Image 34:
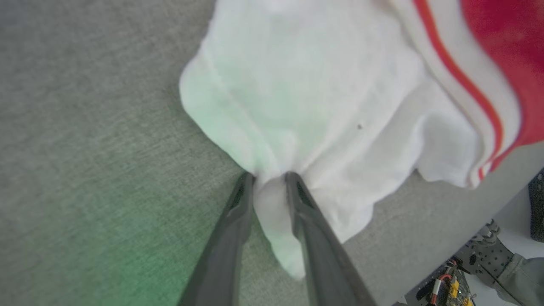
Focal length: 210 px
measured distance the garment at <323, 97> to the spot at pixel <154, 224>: 7.8 cm.
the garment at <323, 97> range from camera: 8.0 cm.
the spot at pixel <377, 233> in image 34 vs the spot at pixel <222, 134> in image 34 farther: The spot at pixel <377, 233> in image 34.
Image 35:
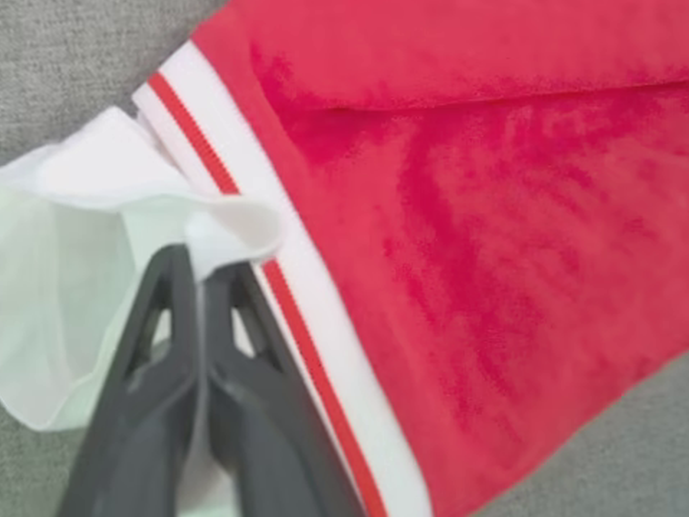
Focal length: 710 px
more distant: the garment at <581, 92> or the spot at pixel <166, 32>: The garment at <581, 92>.
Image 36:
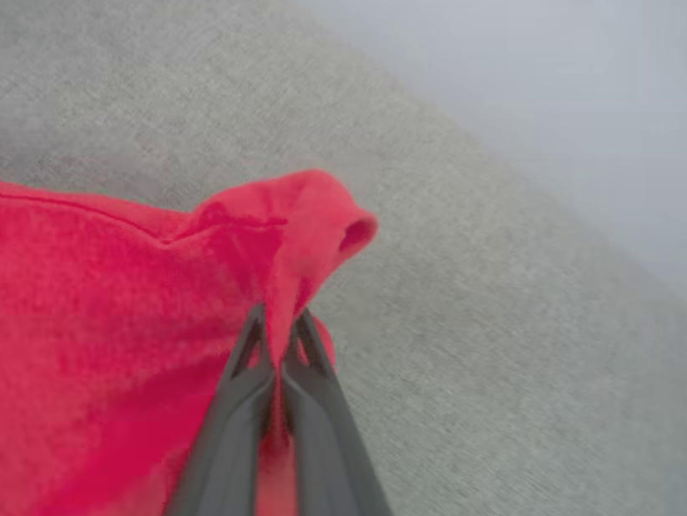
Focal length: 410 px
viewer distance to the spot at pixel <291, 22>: 23.0 cm.
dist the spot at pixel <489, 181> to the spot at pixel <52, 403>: 23.1 cm.
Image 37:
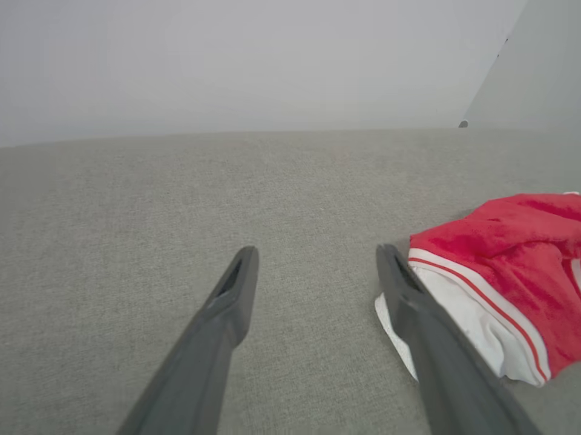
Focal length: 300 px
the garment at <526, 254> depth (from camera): 23.4 cm.
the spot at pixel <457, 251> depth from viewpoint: 25.4 cm.
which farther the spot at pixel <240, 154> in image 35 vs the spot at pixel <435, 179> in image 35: The spot at pixel <435, 179> in image 35.
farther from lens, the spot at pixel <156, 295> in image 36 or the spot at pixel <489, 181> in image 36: The spot at pixel <489, 181> in image 36.
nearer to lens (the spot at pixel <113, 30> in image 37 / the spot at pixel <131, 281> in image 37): The spot at pixel <131, 281> in image 37.
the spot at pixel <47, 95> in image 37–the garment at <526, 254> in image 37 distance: 63.9 cm.
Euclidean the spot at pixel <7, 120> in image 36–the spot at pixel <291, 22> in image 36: 15.9 cm.
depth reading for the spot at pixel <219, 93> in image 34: 7.0 cm.
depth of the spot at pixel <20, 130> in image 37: 48.0 cm.
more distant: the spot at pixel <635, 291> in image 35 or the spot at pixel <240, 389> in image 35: The spot at pixel <635, 291> in image 35.
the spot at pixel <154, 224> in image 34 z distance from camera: 7.4 cm.
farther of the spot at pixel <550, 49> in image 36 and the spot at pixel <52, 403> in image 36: The spot at pixel <550, 49> in image 36.
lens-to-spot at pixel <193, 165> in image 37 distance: 36.5 cm.
